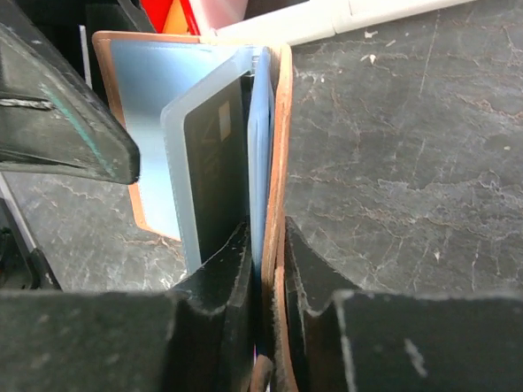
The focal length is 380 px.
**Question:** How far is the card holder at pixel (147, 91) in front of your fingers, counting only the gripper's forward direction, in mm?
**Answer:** 45 millimetres.

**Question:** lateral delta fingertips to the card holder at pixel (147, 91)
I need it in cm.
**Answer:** Left 4.9 centimetres.

